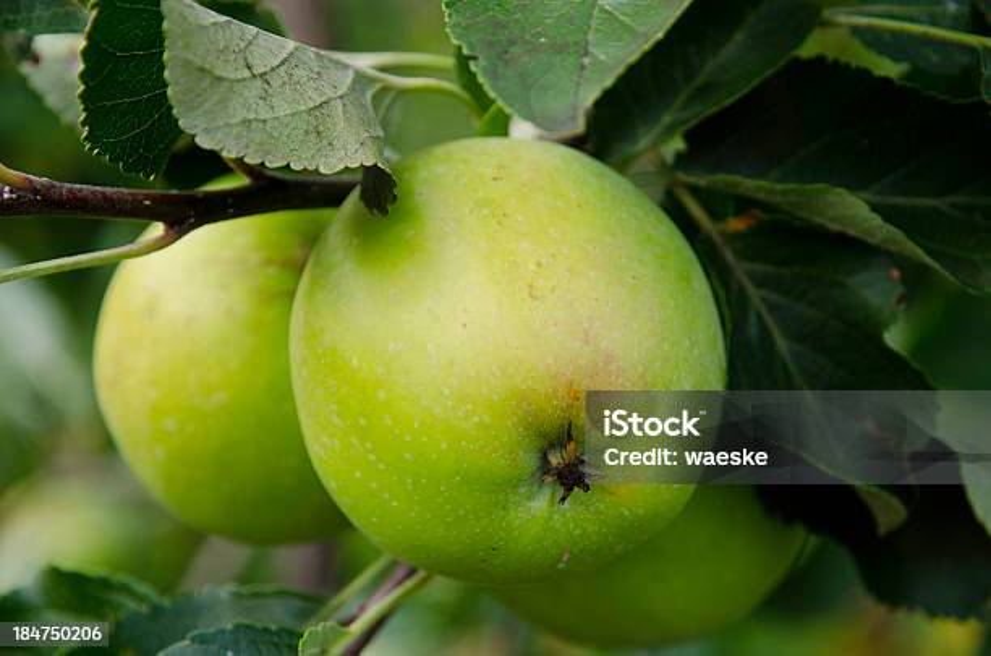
What's the z-distance of the dark green leaf @ (810, 324) from the camera in inches?
14.5 in
Need depth of the large green apple @ (494, 357) from the camera. [inches]
12.0 in
Can you tell if the apple calyx is more than 30 in away from the camera?
no
